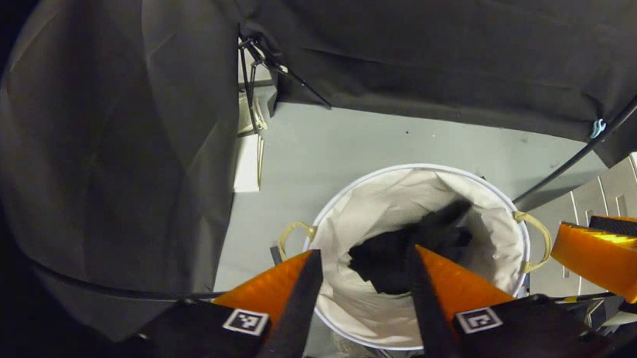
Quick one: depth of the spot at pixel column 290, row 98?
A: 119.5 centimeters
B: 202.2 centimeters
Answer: A
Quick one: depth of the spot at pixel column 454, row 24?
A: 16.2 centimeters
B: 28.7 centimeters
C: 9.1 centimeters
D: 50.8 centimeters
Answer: D
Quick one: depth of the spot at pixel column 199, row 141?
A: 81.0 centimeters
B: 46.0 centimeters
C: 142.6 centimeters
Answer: A
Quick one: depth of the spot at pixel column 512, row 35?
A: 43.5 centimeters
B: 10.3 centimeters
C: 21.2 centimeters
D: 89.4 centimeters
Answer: A
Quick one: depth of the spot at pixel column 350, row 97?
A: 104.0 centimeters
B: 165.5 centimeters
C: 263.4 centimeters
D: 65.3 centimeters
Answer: A
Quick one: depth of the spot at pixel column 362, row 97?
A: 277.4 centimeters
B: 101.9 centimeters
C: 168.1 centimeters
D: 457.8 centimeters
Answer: B
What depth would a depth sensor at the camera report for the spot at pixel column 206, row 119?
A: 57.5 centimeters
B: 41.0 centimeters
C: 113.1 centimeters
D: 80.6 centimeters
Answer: D
